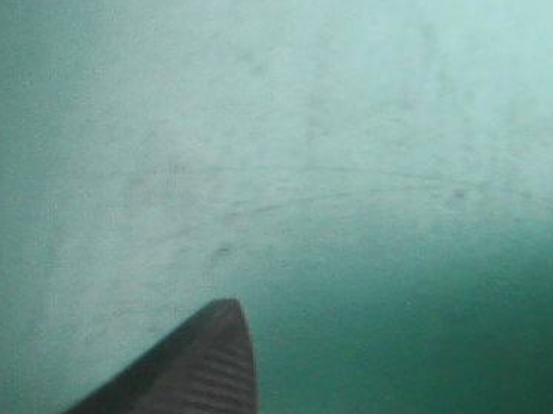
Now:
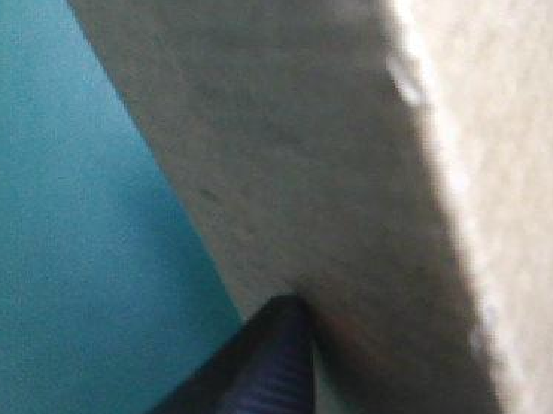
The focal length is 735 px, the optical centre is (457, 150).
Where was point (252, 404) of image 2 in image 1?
on the gripper
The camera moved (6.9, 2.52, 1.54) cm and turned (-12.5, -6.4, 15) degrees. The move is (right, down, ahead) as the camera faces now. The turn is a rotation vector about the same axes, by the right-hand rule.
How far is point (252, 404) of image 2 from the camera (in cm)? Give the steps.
In image 1: it moves with the camera, so can't triangulate
Depth: about 8.8 cm
